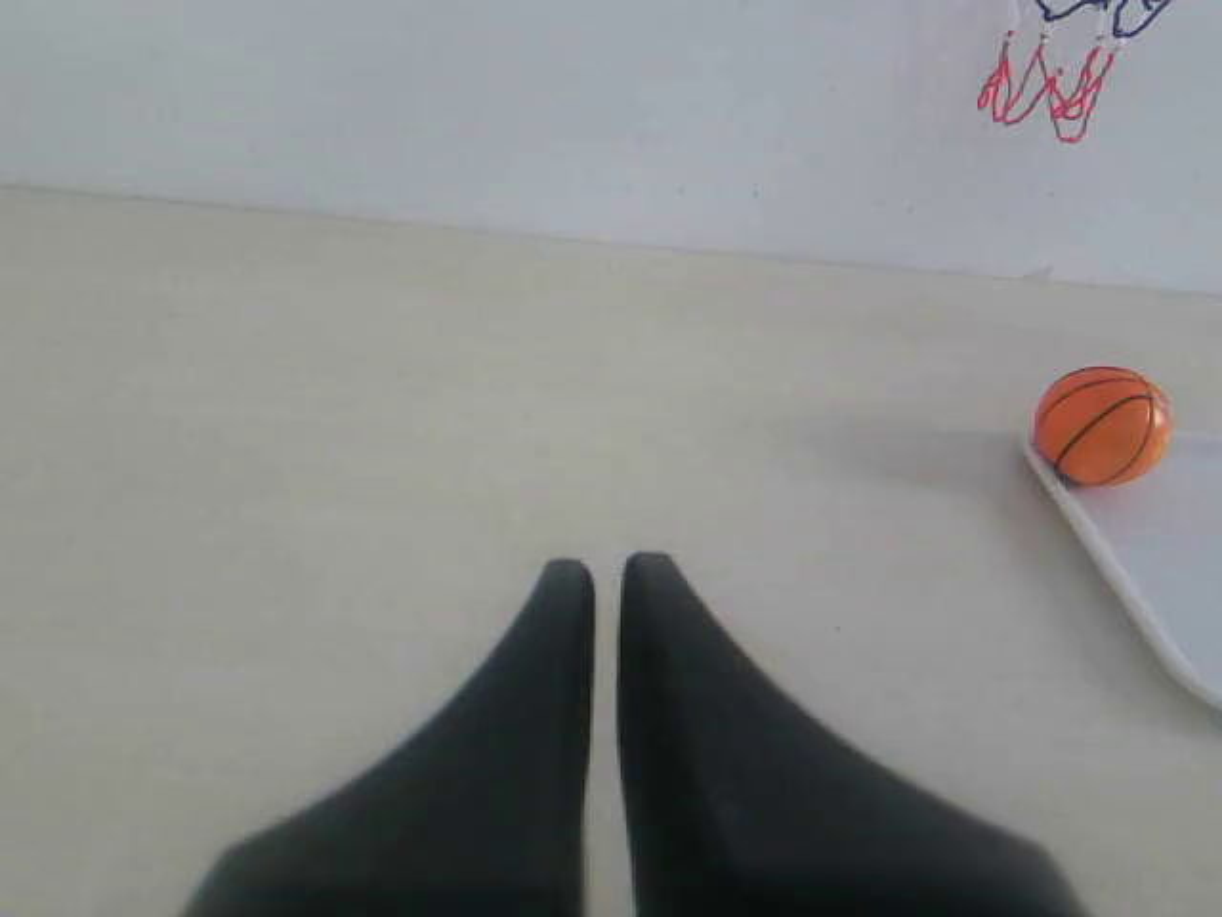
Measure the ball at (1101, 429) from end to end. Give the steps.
True size ~ 5.8 cm
Edges: (1101, 367), (1101, 486)
Size in the image = 486 - 367 = 119 px
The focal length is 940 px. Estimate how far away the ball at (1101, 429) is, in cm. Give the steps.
Distance from the camera = focal length * true size / size in the image = 940 * 5.8 / 119 = 45.8 cm
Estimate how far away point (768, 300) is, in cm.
63.3
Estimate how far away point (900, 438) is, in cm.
50.2
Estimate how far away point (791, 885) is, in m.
0.050
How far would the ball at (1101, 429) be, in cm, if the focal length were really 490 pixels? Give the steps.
Distance from the camera = focal length * true size / size in the image = 490 * 5.8 / 119 = 23.9 cm
